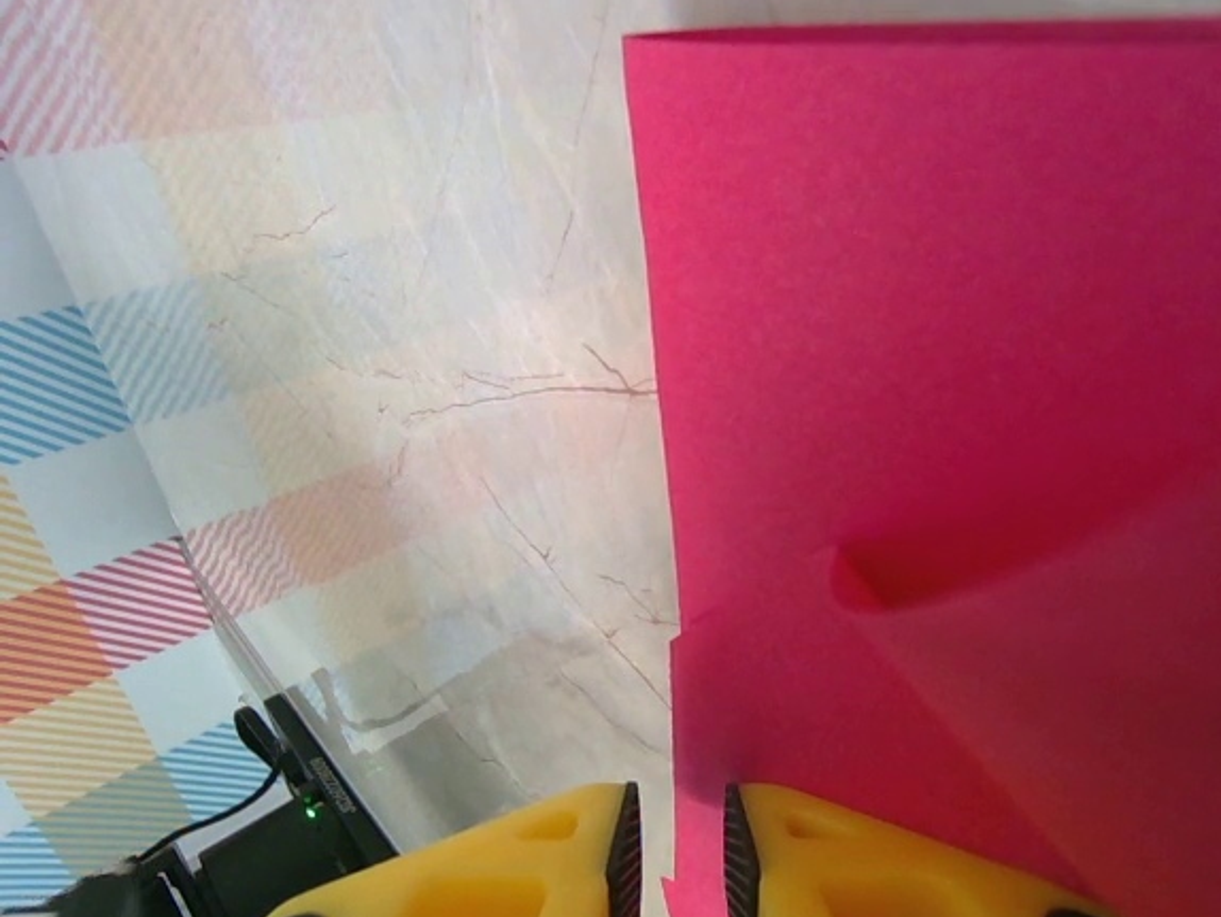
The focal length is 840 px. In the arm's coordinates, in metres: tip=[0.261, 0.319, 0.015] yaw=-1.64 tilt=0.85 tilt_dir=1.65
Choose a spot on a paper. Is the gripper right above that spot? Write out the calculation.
Paper: pixel (998, 358)
Where the gripper would land: (730, 788)
Error right in the picture: about 0.021 m
Error up in the picture: about 0.060 m
Picture right, in the arm's axes = (cos(yaw), sin(yaw)) = (cos(-1.64), sin(-1.64)) = (-0.069, -0.998)
Picture up, in the arm's axes = (-sin(yaw), cos(yaw)) = (0.998, -0.069)
Move = error right * picture right + error up * picture up = 0.021 * (-0.069, -0.998) + 0.060 * (0.998, -0.069) = (0.058, -0.025) m
Target = tip + move = (0.261, 0.319) + (0.058, -0.025) = (0.319, 0.294) m
Length of the move = sqrt(0.058^2 + (-0.025)^2) = 0.063 m
Lined up (within 0.02 m)? 0.063 >= 0.02, so no
